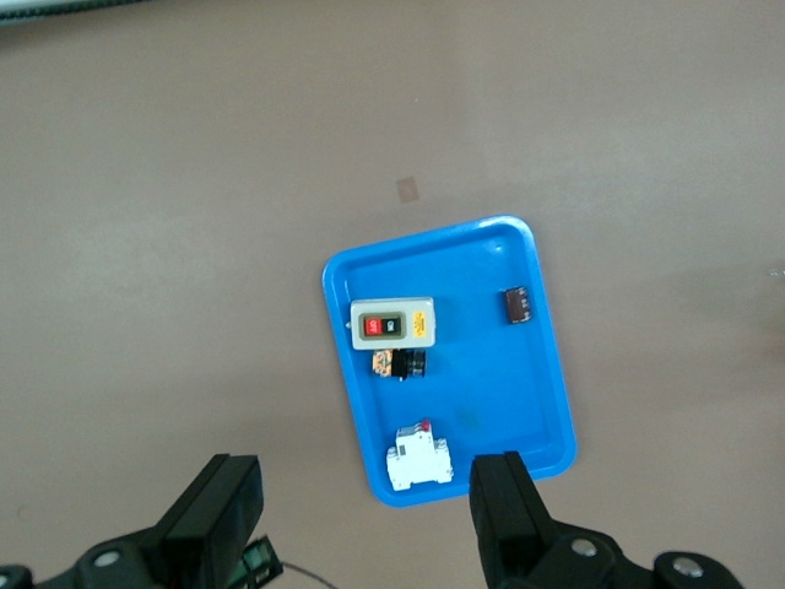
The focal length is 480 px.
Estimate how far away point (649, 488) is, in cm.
61.5
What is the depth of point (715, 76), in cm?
57.7
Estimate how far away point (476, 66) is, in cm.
58.8
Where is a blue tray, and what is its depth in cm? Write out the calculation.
Location: (492, 395)
Edge pixels: (346, 383), (555, 339)
Size in the image = √((555 − 346)² + (383 − 339)²) = 214 px
True size ≈ 26.2 cm
Distance from the camera = focal length × true size / size in the image = 480 × 26.2 / 214 = 58.8 cm
